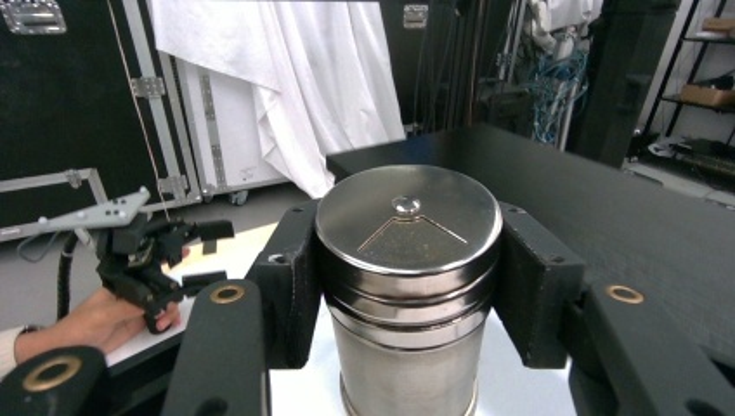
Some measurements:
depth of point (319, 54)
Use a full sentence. Point (319, 54) is at a depth of 177.4 centimetres.
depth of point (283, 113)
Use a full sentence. Point (283, 113) is at a depth of 175.5 centimetres.
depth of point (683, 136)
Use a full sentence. Point (683, 136) is at a depth of 263.6 centimetres.
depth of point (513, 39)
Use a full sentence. Point (513, 39) is at a depth of 230.5 centimetres.
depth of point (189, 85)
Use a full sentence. Point (189, 85) is at a depth of 160.6 centimetres.
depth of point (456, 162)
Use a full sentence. Point (456, 162) is at a depth of 32.8 centimetres.
